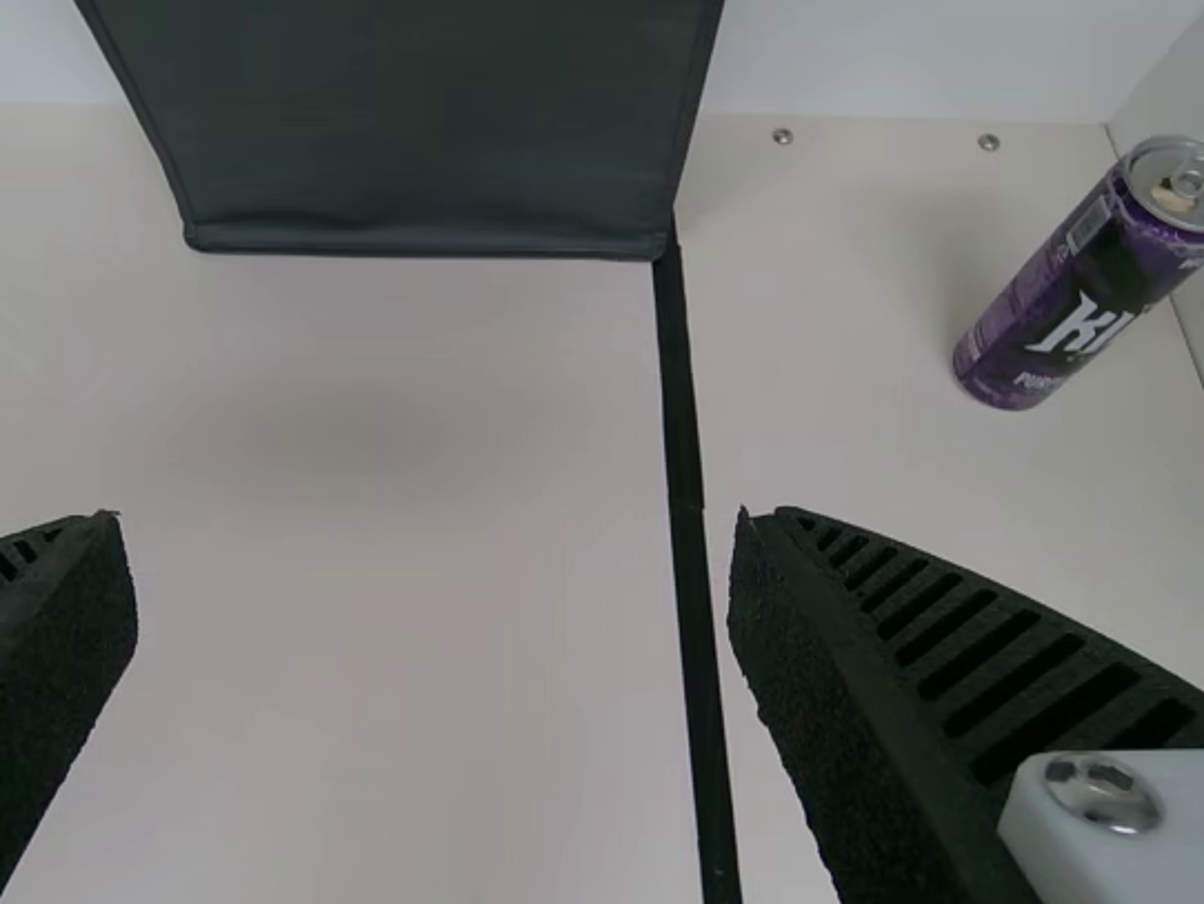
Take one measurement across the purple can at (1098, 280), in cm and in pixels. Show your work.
Physical size ≈ 5.3 cm
Opposite edges: (1054, 236), (1136, 318)
Size in the image = √((1136 - 1054)² + (318 - 236)²) = 116 px
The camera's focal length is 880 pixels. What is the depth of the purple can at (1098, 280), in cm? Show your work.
Distance from the camera = focal length × physical size / size in the image = 880 × 5.3 / 116 = 40.2 cm
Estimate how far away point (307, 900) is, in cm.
38.7
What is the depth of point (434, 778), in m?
0.410
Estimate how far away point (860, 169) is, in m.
0.574
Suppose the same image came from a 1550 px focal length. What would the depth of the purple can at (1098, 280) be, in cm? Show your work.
Distance from the camera = focal length × physical size / size in the image = 1550 × 5.3 / 116 = 70.8 cm
